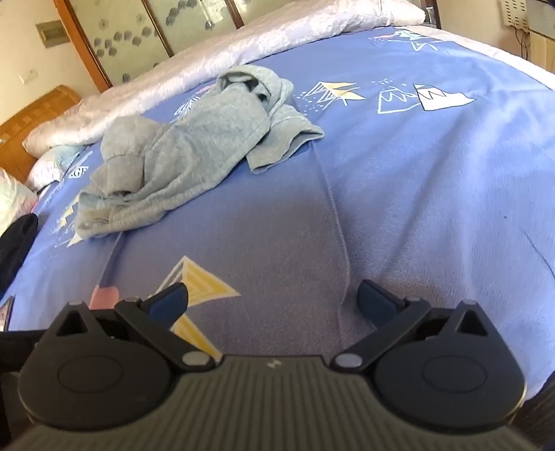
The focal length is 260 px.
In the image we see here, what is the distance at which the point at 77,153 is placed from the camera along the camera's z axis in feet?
2.754

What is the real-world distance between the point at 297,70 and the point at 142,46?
1.918 metres

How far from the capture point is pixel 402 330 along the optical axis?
0.215ft

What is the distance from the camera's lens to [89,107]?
1.039 meters

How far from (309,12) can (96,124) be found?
0.865 m

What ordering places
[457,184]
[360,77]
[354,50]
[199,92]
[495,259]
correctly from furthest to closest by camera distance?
[199,92]
[354,50]
[360,77]
[457,184]
[495,259]

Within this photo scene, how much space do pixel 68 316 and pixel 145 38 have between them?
2238 millimetres

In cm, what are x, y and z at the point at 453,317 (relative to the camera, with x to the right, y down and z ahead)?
(5.8, 3.0, 6.6)

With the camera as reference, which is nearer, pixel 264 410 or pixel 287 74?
pixel 264 410

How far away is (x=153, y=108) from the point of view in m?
0.685

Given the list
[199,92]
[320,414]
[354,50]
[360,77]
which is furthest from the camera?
[199,92]

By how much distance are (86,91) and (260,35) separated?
1706mm

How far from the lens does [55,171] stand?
70.6 cm

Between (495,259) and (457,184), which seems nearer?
(495,259)

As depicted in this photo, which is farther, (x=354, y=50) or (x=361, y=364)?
(x=354, y=50)

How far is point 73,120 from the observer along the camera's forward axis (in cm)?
91.1

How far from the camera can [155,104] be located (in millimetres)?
713

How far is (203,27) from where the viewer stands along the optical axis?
1.520m

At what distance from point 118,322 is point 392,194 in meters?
0.160

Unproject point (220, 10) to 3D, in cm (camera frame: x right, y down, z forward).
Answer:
(-40.1, -159.6, 143.5)

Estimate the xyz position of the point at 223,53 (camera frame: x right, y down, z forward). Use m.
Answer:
(-0.157, -0.529, 0.677)

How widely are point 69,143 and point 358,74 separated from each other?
44.34 inches

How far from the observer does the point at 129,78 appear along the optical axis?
1.654 metres
